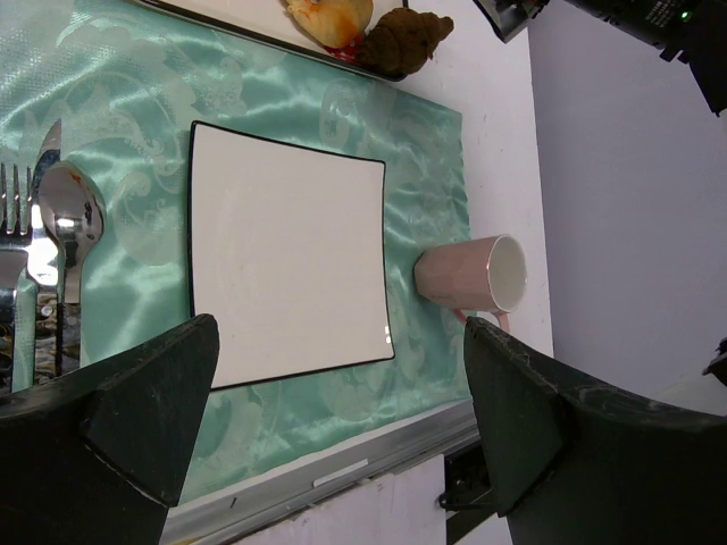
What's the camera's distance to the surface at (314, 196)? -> 431 millimetres
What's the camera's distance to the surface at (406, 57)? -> 481 millimetres
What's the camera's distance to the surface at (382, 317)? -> 481 millimetres
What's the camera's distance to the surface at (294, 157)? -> 418 millimetres
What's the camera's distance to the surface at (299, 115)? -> 432 millimetres
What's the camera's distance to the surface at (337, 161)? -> 451 millimetres
